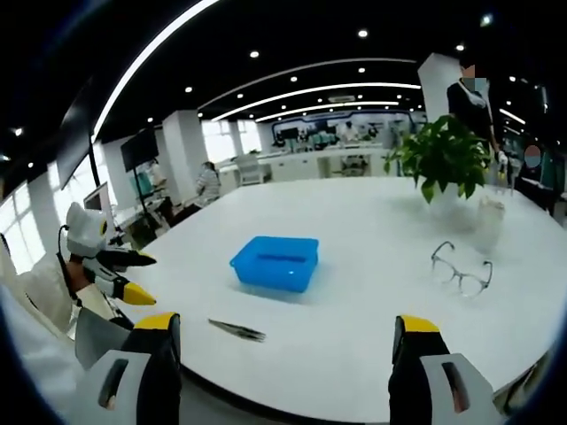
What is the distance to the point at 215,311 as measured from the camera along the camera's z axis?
0.323 m

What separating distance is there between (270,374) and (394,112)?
21.493 ft

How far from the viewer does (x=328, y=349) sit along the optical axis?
0.729 ft

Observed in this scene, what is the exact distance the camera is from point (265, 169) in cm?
319.0

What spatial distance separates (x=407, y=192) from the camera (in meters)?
0.704

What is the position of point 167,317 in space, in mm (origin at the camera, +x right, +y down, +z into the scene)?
(-71, 54, 87)

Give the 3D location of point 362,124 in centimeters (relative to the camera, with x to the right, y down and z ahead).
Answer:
(241.4, -322.6, 485.3)

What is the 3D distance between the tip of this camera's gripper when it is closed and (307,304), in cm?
20.3

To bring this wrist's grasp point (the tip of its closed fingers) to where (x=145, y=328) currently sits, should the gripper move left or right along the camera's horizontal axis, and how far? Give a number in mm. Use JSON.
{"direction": "left", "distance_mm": 80}

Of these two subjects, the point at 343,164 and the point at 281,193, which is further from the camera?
the point at 343,164

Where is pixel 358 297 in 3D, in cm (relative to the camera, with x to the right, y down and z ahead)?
(12.9, 12.5, 29.7)

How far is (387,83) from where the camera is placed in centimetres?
305.9

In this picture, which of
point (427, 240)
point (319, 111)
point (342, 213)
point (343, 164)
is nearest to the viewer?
point (427, 240)

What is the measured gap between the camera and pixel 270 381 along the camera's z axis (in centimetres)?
18.8

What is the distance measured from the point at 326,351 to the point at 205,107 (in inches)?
222.11

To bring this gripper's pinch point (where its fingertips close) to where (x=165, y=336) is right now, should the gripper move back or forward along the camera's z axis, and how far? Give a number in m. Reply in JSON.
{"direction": "back", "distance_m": 0.057}

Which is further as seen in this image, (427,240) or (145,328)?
(427,240)

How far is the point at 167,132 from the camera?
3451 millimetres

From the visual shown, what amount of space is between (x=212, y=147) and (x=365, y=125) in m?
4.824

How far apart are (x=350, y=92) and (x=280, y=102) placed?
2.244 meters

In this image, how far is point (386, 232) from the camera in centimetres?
46.5

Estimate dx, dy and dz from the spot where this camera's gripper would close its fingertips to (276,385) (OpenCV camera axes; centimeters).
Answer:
(-1.5, 14.6, 5.6)

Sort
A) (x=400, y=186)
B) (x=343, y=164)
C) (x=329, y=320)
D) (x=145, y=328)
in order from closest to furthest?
(x=145, y=328) < (x=329, y=320) < (x=400, y=186) < (x=343, y=164)

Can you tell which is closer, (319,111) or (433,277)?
(433,277)

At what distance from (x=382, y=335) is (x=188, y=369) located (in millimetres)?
306

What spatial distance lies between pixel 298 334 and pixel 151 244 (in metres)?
0.764

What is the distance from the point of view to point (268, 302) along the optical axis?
1.083 ft
